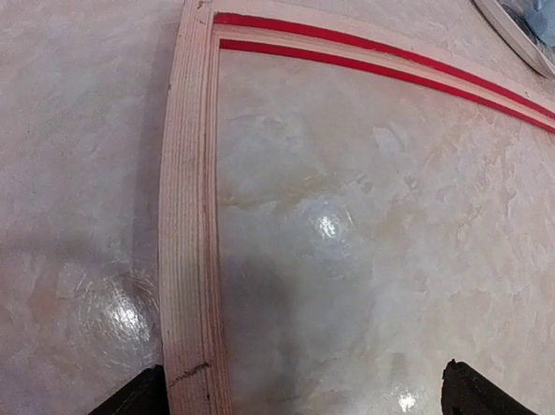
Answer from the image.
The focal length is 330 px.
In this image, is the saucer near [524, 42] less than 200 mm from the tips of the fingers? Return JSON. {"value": false}
